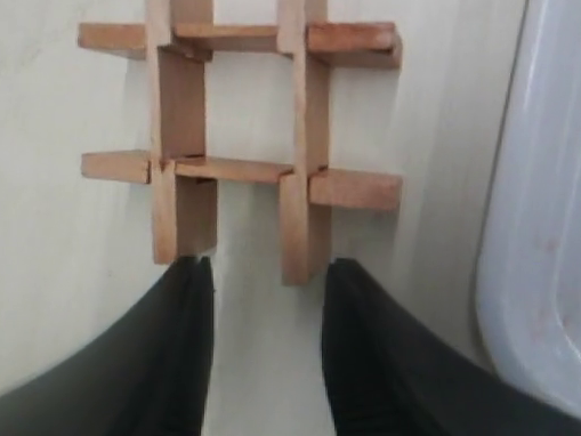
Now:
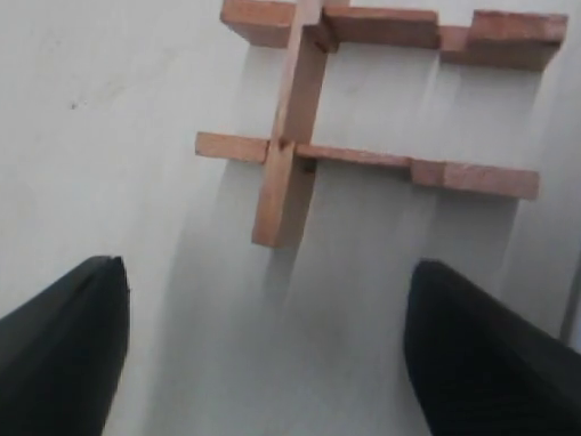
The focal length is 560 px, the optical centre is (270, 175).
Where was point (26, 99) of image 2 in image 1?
out of view
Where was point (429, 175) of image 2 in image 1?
moved
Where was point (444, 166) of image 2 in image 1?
moved
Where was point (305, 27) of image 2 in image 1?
moved
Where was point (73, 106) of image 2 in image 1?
out of view
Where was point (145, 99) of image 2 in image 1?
[63, 59]
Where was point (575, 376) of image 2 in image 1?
on the gripper
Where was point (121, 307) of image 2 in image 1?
on the gripper
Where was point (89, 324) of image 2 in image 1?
on the gripper
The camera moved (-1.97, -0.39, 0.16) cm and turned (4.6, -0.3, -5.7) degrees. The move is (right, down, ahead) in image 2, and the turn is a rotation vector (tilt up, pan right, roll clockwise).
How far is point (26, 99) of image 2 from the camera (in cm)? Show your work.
In image 1: out of view, so can't triangulate
Depth by eye ≈ 18.1 cm
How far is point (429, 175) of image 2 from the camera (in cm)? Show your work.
In image 1: it moved, so can't triangulate
Depth by eye ≈ 11.6 cm
